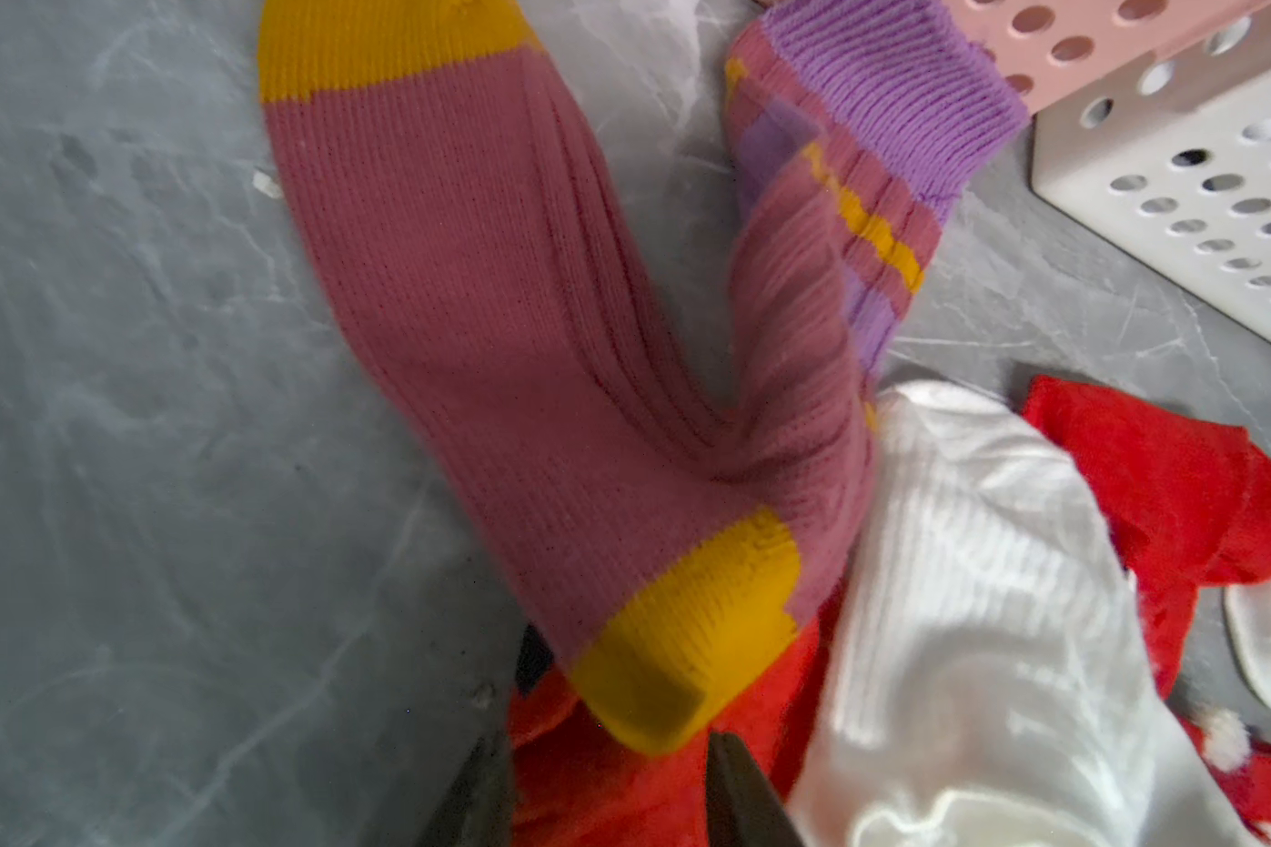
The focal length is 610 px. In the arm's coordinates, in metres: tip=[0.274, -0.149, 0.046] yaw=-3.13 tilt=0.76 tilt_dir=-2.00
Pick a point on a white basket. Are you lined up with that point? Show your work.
White basket: at (1221, 156)
Going straight down, the gripper lands at: (619, 764)
Error right in the picture ≈ 0.173 m
Error up in the picture ≈ 0.131 m
Picture right, in the arm's axes = (cos(yaw), sin(yaw)) = (cos(-3.13), sin(-3.13)) = (-1.000, -0.012)
Picture up, in the arm's axes = (-sin(yaw), cos(yaw)) = (0.012, -1.000)
Move = error right × picture right + error up × picture up = 0.173 × (-1.000, -0.012) + 0.131 × (0.012, -1.000) = (-0.171, -0.133) m
New position = tip + move = (0.274, -0.149) + (-0.171, -0.133) = (0.103, -0.282) m
Length of the move = √((-0.171)² + (-0.133)²) = 0.217 m
Lined up (within 0.02 m)? 0.217 ≥ 0.02, so no
